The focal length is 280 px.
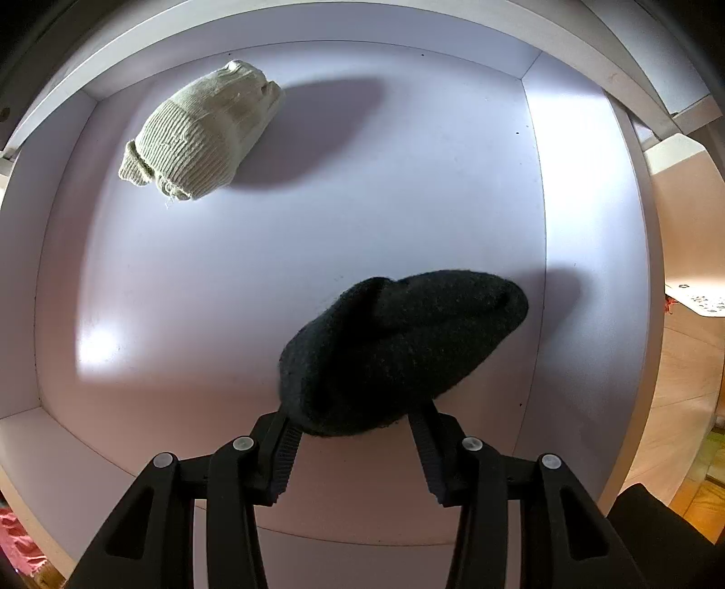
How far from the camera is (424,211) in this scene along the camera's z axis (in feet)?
0.420

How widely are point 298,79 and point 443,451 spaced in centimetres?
20.4

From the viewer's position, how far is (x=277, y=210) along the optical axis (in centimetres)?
12.8

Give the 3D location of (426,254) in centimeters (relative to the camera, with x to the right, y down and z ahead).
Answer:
(3.3, -2.8, 12.8)

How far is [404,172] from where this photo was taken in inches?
5.03

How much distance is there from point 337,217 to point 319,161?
34 mm

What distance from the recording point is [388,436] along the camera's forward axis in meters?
0.131

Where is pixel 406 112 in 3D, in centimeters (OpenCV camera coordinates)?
(2.7, -11.4, 12.7)

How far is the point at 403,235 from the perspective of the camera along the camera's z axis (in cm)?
12.8

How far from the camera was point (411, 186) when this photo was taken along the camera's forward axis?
0.128m

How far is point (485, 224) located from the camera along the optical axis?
12.8 centimetres

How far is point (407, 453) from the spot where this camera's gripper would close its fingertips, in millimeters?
45

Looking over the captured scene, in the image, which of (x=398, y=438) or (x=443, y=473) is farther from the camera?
(x=398, y=438)

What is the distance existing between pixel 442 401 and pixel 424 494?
0.194 ft

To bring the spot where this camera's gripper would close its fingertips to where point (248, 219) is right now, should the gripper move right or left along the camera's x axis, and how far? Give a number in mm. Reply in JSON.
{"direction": "left", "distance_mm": 57}

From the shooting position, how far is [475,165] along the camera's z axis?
0.128 m

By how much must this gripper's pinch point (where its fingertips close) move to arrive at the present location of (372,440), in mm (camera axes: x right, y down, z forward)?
(6, 29, 2)

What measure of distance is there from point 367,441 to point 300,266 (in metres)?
0.093

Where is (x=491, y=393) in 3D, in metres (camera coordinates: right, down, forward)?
(0.070, 0.042, 0.131)

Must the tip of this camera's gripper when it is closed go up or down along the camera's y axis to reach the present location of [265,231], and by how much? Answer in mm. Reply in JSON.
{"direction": "up", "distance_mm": 76}

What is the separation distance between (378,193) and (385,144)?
0.031 m

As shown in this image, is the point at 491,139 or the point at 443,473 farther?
the point at 491,139

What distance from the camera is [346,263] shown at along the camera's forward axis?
12.8cm
